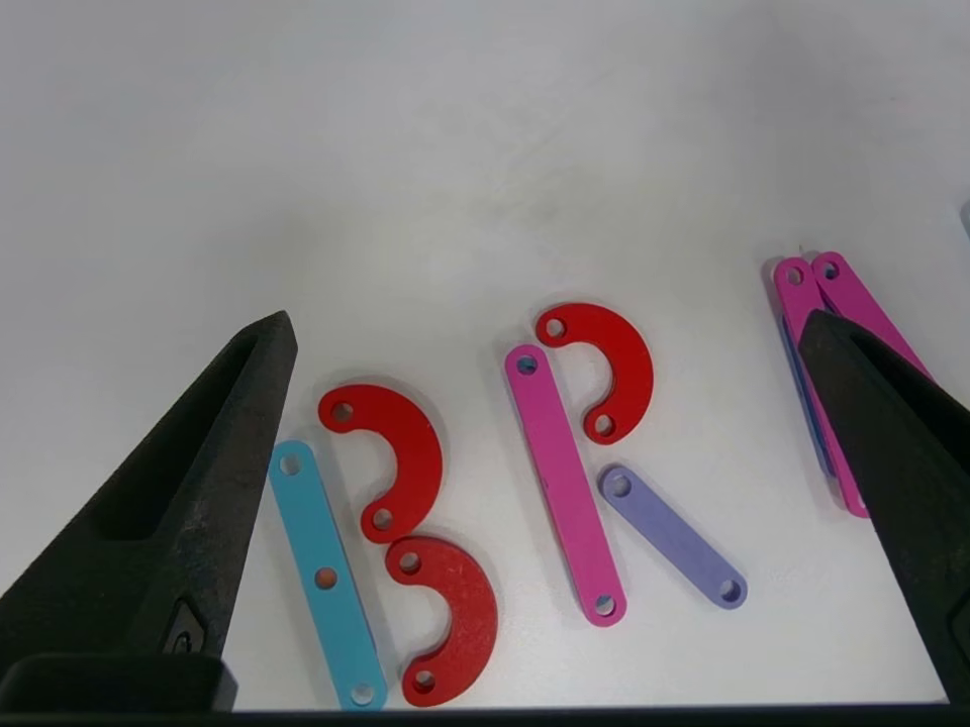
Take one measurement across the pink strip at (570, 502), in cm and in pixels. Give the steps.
Actual size ~ 13.2 cm
Endpoints: (520, 345), (610, 625)
Apparent size = sqrt((610 - 520)**2 + (625 - 345)**2) = 294 px
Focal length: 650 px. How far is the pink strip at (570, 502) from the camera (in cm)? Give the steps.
Depth = focal length * actual size / apparent size = 650 * 13.2 / 294 = 29.2 cm
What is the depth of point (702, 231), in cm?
32.7
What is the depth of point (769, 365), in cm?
32.4
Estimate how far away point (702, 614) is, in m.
0.304
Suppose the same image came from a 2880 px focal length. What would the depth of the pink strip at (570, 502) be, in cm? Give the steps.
Depth = focal length * actual size / apparent size = 2880 * 13.2 / 294 = 129.3 cm
